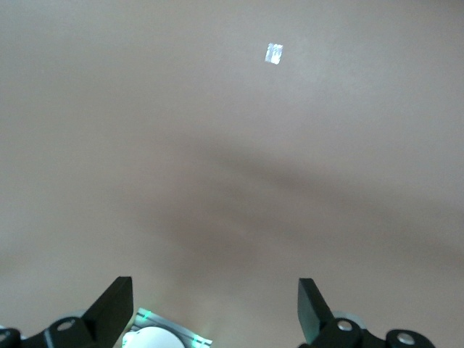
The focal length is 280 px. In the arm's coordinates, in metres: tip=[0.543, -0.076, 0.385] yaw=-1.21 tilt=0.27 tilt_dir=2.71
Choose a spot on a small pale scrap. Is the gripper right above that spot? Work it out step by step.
Small pale scrap: pixel (274, 50)
Where the gripper would land: (268, 153)
Offset right in the picture ≈ 0.008 m
Offset up in the picture ≈ 0.183 m
Picture right, in the arm's axes = (cos(yaw), sin(yaw)) = (cos(-1.21), sin(-1.21)) = (0.353, -0.936)
Picture up, in the arm's axes = (-sin(yaw), cos(yaw)) = (0.936, 0.353)
Move = offset right * picture right + offset up * picture up = 0.008 * (0.353, -0.936) + 0.183 * (0.936, 0.353) = (0.174, 0.057) m
Goal = tip + move = (0.543, -0.076) + (0.174, 0.057) = (0.717, -0.019) m
Distance to move = sqrt(0.174^2 + 0.057^2) = 0.183 m
Lined up (within 0.02 m)? 0.183 >= 0.02, so no
